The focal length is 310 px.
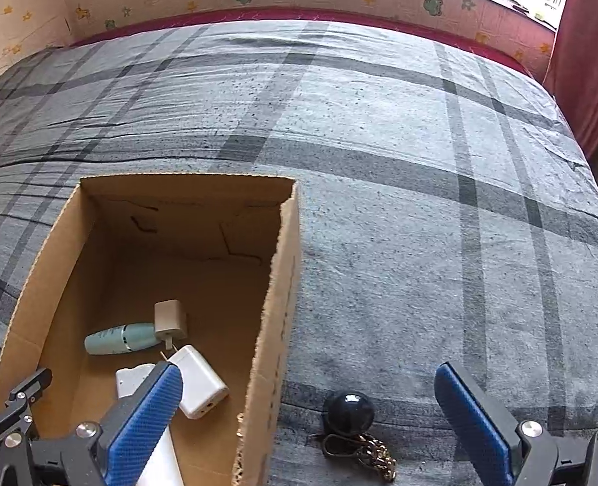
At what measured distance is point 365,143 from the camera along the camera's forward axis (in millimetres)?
412

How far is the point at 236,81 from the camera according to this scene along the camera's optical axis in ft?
1.692

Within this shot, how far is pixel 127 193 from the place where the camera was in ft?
0.817

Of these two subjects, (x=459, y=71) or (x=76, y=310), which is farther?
(x=459, y=71)

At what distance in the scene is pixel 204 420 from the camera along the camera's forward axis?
224 mm

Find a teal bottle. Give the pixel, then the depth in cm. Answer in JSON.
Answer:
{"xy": [119, 339], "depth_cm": 24.1}

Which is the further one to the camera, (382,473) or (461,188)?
(461,188)

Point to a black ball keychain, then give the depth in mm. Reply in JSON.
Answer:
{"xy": [350, 412], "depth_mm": 202}

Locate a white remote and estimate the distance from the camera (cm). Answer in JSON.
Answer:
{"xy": [156, 466], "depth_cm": 18.4}

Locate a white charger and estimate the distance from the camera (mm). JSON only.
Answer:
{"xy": [196, 381], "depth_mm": 218}

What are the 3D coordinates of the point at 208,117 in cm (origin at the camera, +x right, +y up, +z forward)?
(-14.5, 20.4, 45.4)

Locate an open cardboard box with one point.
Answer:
(284, 308)

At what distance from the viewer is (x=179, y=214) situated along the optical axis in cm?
26.5

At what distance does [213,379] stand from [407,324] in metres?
0.182

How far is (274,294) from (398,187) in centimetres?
26.1

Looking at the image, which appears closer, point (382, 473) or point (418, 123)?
point (382, 473)

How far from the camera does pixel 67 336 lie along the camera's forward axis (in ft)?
0.755

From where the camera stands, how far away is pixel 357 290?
294 mm

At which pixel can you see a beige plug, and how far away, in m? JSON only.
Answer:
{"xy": [170, 317], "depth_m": 0.252}

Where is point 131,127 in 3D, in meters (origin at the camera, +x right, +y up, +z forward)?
(-0.297, 0.211, 0.465)

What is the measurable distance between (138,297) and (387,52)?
667 mm

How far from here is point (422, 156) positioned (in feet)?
1.315

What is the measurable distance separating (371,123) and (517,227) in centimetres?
26.1
